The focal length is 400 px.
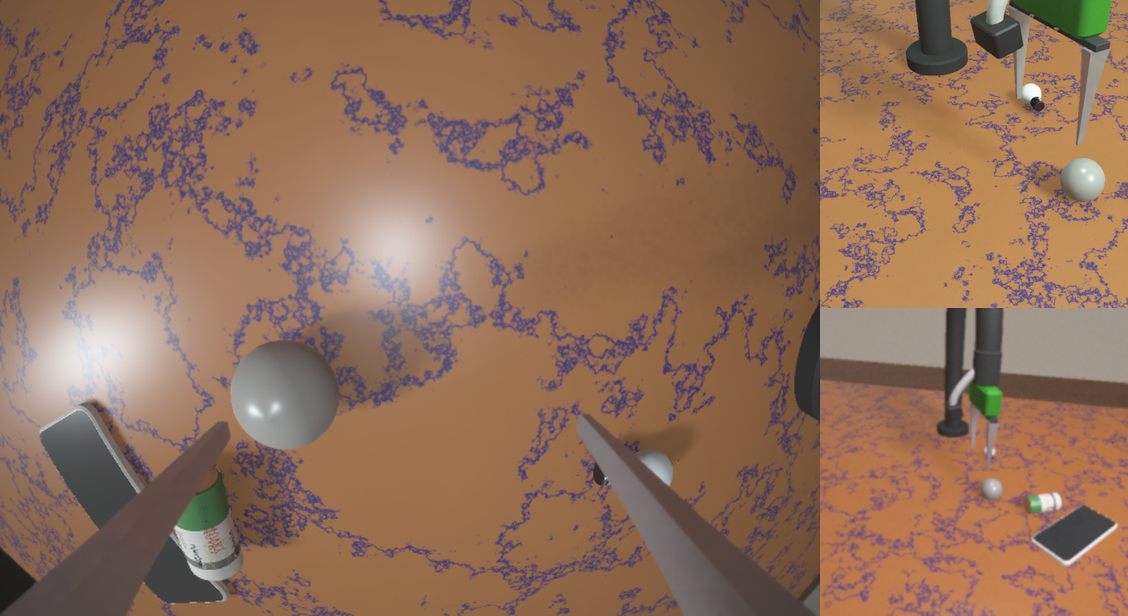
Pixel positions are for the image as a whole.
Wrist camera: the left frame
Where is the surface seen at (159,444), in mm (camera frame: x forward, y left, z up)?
(179, 136, -74)

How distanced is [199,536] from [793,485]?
405 millimetres

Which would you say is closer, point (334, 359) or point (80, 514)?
point (334, 359)

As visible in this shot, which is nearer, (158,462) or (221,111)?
(221,111)

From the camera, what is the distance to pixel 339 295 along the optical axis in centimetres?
16.1

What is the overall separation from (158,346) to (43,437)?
0.14 meters

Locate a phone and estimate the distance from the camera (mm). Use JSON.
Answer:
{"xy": [110, 489], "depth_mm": 179}

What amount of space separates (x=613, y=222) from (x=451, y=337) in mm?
86

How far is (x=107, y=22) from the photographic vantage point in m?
0.13

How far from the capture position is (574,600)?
0.660 ft

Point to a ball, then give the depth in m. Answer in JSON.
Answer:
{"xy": [285, 394], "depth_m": 0.128}

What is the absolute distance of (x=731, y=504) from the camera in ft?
0.61

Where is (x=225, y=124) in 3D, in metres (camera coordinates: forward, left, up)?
(0.147, 0.079, 0.078)

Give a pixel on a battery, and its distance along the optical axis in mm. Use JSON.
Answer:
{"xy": [210, 532], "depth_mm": 157}

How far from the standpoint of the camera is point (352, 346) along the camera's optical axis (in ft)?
0.54

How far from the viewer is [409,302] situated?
6.36 inches

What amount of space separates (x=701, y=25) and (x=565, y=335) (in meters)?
0.18

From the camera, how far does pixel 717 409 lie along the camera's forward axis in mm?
172

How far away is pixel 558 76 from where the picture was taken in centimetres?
14.1
